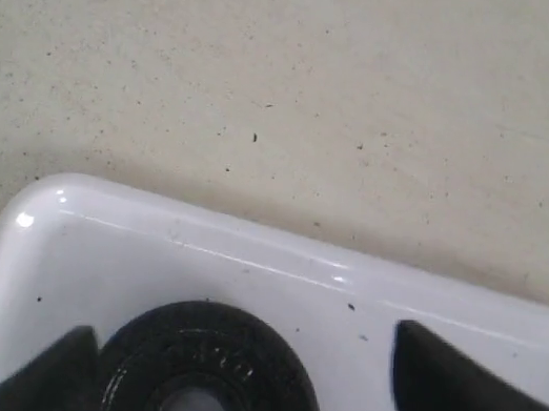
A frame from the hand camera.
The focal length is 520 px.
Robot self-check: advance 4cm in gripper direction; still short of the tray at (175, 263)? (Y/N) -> Y
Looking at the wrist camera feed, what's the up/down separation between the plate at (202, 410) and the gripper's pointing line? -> Around 6.7cm down, I think.
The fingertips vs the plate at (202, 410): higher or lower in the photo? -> The fingertips are higher in the photo.
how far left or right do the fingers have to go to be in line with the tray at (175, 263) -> Close to 3.1cm to the left.
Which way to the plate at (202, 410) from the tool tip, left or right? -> left
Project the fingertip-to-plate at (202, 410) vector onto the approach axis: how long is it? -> 6.4cm forward.
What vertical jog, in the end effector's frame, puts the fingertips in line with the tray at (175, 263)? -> Move the gripper 2.0cm down.
